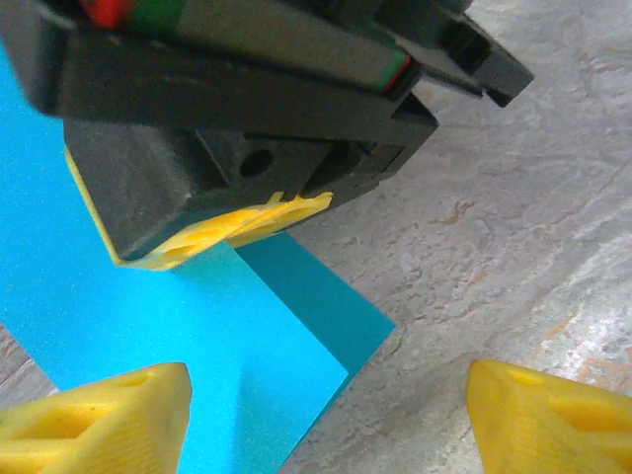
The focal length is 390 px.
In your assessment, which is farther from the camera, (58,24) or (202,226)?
(202,226)

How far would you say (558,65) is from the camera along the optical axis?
0.133 meters

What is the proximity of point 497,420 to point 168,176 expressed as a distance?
0.254 feet

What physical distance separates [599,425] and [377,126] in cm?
6.7

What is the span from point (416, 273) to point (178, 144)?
94mm

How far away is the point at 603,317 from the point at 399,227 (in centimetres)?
6.8

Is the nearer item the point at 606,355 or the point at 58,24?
the point at 58,24

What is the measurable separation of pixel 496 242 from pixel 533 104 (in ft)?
0.165

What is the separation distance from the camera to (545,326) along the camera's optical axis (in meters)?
0.120

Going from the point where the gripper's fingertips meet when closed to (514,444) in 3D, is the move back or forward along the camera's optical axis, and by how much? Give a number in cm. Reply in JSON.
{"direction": "back", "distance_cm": 2.2}

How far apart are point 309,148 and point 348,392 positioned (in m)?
0.093

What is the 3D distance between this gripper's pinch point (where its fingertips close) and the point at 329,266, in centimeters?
4.8

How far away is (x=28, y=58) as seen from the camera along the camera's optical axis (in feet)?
0.107

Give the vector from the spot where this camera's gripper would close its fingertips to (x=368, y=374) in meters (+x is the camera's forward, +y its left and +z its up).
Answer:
(0.034, -0.014, -0.010)

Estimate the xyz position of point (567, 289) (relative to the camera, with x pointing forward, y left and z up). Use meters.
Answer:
(0.121, -0.078, -0.016)

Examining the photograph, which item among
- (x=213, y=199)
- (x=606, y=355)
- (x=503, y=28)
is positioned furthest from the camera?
(x=503, y=28)

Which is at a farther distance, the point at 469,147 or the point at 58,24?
the point at 469,147

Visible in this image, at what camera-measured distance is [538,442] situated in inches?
2.49

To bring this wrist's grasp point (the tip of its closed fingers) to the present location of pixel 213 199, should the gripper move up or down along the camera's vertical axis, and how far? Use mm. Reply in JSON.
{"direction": "up", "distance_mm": 41}

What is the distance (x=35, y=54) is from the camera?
31 millimetres

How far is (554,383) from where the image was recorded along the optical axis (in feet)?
0.245

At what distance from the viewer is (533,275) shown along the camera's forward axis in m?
0.123

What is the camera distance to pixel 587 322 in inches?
4.67

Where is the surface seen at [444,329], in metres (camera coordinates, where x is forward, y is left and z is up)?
(0.125, -0.040, -0.030)

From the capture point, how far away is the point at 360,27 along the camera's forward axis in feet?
0.145

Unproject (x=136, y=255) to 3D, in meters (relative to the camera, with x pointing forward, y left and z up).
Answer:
(0.075, 0.036, -0.003)

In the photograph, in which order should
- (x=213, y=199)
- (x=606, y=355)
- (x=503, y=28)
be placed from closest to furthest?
(x=213, y=199)
(x=606, y=355)
(x=503, y=28)
